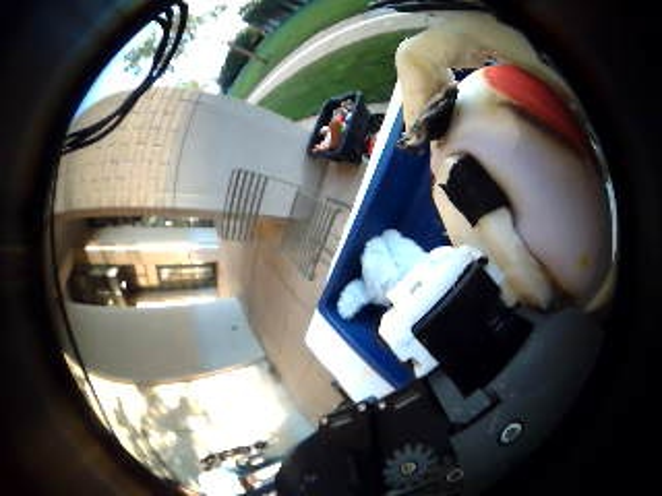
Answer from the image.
The range offset of the spot at pixel <255, 339> beyond the spot at pixel <269, 172> is 1.78 metres.
The range offset of the spot at pixel <269, 354> beyond the spot at pixel <352, 118> is 1.63 metres.
The range offset of the spot at pixel <234, 292> beyond the spot at pixel <387, 255> is 3.76 metres.
The range from the camera to the spot at pixel <313, 373> is 1.60 metres.
